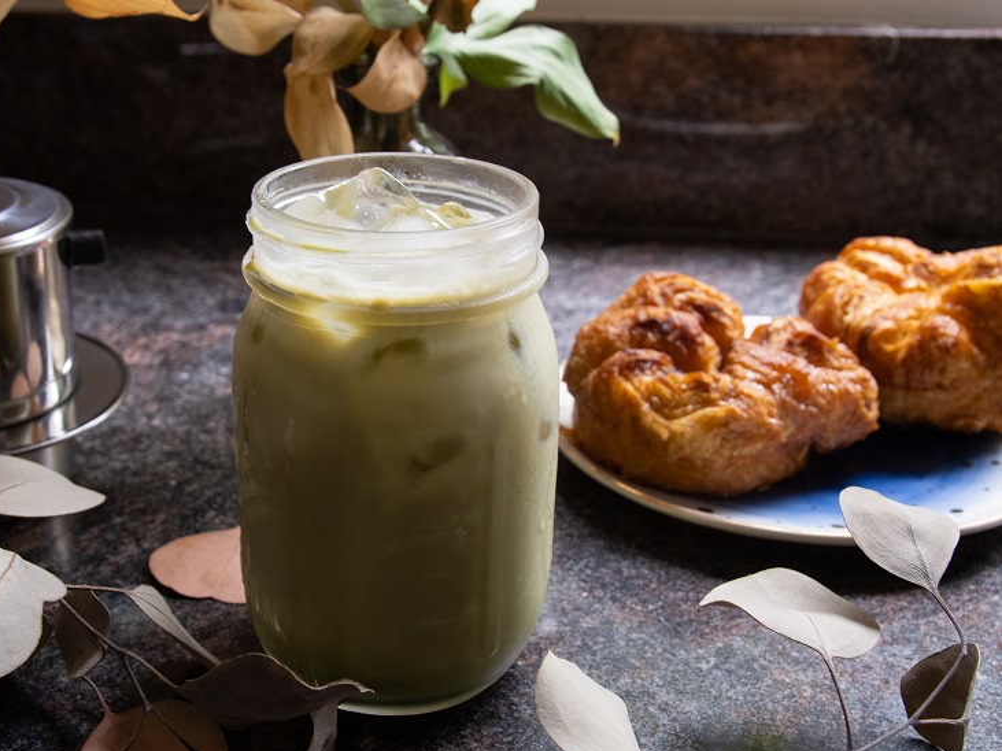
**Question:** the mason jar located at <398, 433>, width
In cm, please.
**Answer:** 7.4 centimetres.

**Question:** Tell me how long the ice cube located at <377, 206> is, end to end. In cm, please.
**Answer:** 4.3 centimetres.

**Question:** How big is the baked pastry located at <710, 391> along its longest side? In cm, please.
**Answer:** 9.3 centimetres.

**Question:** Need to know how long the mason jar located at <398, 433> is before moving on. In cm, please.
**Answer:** 13.1 centimetres.

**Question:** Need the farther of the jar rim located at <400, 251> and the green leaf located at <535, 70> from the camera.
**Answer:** The green leaf.

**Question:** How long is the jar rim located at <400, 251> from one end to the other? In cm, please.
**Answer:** 6.6 centimetres.

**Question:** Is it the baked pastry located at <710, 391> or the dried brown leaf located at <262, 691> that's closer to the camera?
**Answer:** The dried brown leaf.

